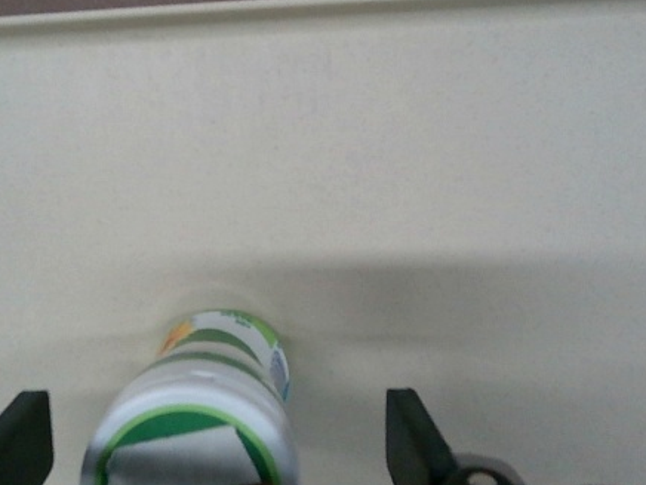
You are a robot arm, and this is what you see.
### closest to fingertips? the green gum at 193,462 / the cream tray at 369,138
the green gum

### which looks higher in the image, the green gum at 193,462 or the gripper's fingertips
the gripper's fingertips

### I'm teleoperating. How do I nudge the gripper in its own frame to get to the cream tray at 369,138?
5.2 cm to the right / 6.7 cm up / 7.1 cm forward

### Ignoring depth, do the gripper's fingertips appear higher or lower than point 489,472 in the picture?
higher

